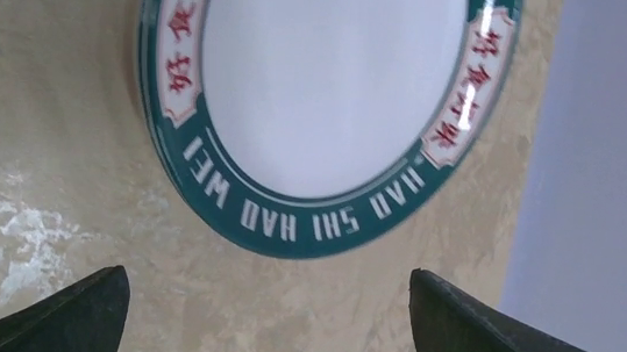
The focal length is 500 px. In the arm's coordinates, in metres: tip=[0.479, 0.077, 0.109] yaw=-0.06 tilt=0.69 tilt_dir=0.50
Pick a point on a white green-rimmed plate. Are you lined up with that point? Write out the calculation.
White green-rimmed plate: pixel (327, 23)
Spot straight below the gripper: (180, 196)
Gap right in the image: about 0.080 m
Gap up in the image: about 0.055 m
Image right, in the arm's axes = (cos(yaw), sin(yaw)) = (cos(-0.06), sin(-0.06)) = (0.998, -0.060)
Image up, in the arm's axes = (-sin(yaw), cos(yaw)) = (0.060, 0.998)
Move = gap right * image right + gap up * image up = 0.080 * (0.998, -0.060) + 0.055 * (0.060, 0.998) = (0.083, 0.050) m
Goal = tip + move = (0.479, 0.077) + (0.083, 0.050) = (0.562, 0.127) m
Length of the move = sqrt(0.083^2 + 0.050^2) = 0.097 m
Lined up (within 0.02 m)? 0.097 >= 0.02, so no
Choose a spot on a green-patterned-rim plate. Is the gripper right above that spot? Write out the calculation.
Green-patterned-rim plate: pixel (283, 227)
Spot straight below the gripper: (180, 196)
Gap right in the image: about 0.051 m
Gap up in the image: about -0.034 m
Image right, in the arm's axes = (cos(yaw), sin(yaw)) = (cos(-0.06), sin(-0.06)) = (0.998, -0.060)
Image up, in the arm's axes = (-sin(yaw), cos(yaw)) = (0.060, 0.998)
Move = gap right * image right + gap up * image up = 0.051 * (0.998, -0.060) + (-0.034) * (0.060, 0.998) = (0.049, -0.037) m
Goal = tip + move = (0.479, 0.077) + (0.049, -0.037) = (0.528, 0.040) m
Length of the move = sqrt(0.049^2 + (-0.037)^2) = 0.061 m
Lined up (within 0.02 m)? 0.061 >= 0.02, so no
